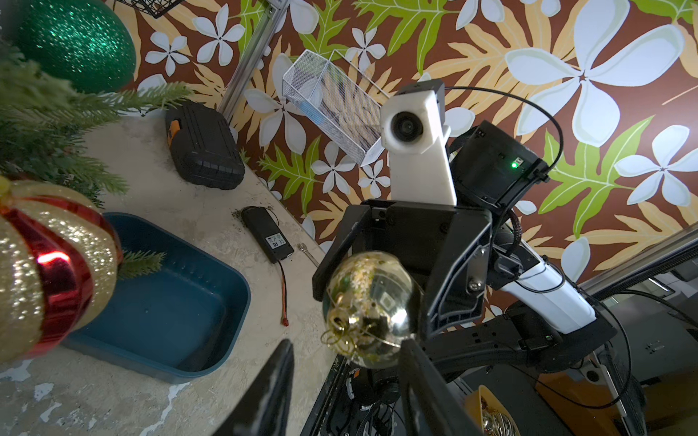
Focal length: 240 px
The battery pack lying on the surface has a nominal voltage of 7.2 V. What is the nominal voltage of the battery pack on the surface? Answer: 7.2 V
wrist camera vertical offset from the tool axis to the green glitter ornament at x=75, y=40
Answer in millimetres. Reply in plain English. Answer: 109 millimetres up in the wrist view.
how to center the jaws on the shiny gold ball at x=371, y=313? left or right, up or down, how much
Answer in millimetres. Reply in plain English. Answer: It needs 11 millimetres right and 1 millimetre up.
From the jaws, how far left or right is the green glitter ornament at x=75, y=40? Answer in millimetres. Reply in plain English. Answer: About 158 millimetres left.
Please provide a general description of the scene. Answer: A robotic arm with a black gripper holds a shiny, transparent gold-toned ball near a pale stone-like surface. On the surface are a dark blue tray, a black case and a small black device with a cable, while evergreen branches and glittery ornaments appear at the left. Behind them is a brown wall covering patterned with white flowers and green and tan leaves.
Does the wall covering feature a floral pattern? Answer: Yes, the wall covering is decorated with flowers and leaves.
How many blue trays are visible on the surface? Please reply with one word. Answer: One
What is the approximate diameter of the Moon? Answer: About 3,474 kilometres
